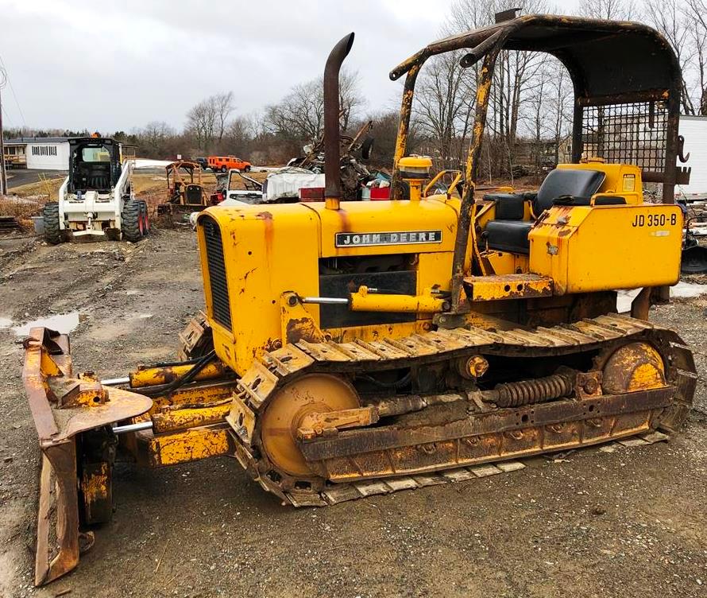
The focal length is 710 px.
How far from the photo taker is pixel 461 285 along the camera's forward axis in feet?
16.4

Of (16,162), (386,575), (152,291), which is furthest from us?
(16,162)

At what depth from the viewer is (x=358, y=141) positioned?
72.3ft

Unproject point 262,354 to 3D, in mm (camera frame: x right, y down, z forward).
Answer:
(-612, 371, 4758)

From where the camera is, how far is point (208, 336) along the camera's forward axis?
579cm

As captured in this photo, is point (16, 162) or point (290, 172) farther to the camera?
point (16, 162)

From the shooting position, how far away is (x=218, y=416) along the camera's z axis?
4629mm

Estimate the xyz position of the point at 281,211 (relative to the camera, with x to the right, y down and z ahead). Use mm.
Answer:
(-485, -587, 4777)

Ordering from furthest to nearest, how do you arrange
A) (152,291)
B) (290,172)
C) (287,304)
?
(290,172), (152,291), (287,304)

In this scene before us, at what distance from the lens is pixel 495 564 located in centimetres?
380

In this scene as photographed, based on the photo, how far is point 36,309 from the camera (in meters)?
10.8

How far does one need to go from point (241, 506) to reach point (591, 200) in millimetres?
3291

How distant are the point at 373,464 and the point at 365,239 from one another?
1.52m

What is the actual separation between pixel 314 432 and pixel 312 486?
409 millimetres

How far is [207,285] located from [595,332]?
285cm

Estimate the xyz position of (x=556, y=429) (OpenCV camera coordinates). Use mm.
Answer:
(1457, 932, 5078)

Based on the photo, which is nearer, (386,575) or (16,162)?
(386,575)

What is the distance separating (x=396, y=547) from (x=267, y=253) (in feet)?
6.57

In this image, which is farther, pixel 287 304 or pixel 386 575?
pixel 287 304

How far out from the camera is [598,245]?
5.09 metres

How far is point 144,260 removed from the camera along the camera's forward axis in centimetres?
1589

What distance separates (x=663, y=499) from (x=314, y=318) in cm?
256

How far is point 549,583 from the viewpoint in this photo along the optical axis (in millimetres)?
3641
